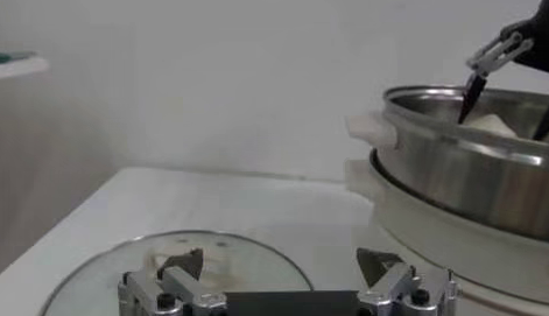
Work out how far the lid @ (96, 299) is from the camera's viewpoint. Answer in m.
0.402 m, roughly.
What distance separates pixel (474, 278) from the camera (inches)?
I'd estimate 12.8 in.
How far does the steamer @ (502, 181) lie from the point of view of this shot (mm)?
It's about 287 mm away.
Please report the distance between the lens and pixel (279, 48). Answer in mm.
680 mm.
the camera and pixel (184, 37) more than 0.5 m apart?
Yes
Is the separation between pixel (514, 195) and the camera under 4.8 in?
No
